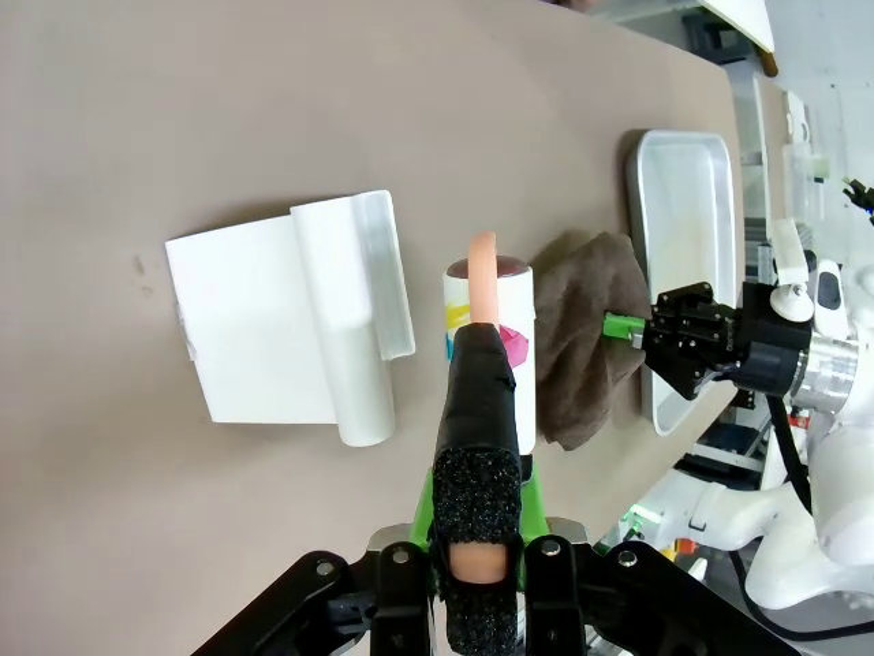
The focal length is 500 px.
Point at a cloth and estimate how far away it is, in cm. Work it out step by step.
Pixel: (581, 334)
Opposite edges: (590, 238), (594, 434)
Apparent span = √((594 − 590)² + (434 − 238)²) = 196 px
Real span ≈ 17.6 cm
Distance from the camera = focal length × real span ÷ apparent span = 500 × 17.6 ÷ 196 = 44.9 cm
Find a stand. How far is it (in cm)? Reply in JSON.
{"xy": [295, 320], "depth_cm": 22.1}
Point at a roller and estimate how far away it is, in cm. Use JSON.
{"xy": [488, 308], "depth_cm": 18.3}
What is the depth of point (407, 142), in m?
0.313
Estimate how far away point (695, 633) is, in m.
0.073
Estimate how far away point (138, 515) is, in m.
0.235
